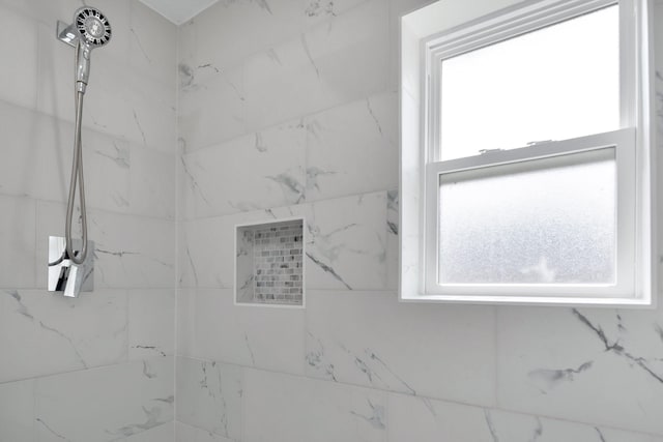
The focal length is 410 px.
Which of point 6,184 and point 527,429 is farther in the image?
point 6,184

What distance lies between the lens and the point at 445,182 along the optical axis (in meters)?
1.36

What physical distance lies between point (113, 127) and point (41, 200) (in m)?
0.42

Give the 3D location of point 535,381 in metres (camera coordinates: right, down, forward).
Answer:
(0.51, 0.40, 1.04)

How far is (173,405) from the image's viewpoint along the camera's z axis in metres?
1.86

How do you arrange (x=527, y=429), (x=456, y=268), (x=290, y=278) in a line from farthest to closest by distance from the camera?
(x=290, y=278), (x=456, y=268), (x=527, y=429)

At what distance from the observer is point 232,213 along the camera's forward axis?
5.71ft

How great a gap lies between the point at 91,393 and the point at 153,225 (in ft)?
2.31

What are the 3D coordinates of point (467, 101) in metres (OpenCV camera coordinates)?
(0.45, -0.39, 1.36)

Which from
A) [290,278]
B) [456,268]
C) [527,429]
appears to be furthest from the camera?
[290,278]

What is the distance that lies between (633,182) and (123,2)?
199 centimetres

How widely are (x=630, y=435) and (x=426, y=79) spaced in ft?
3.72

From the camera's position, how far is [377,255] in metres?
1.32

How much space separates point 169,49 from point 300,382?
64.0 inches

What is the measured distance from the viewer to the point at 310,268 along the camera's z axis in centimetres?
147

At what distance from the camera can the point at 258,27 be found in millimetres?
1713

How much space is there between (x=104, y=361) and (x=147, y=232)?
0.55m

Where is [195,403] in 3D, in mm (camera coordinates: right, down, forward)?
(-591, 791, 1794)

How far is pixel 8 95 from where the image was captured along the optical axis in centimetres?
139

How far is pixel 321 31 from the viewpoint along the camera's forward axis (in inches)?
59.6

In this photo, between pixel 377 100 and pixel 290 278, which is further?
pixel 290 278

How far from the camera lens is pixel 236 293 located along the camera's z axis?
1705 mm

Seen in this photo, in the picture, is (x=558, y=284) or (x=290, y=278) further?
(x=290, y=278)
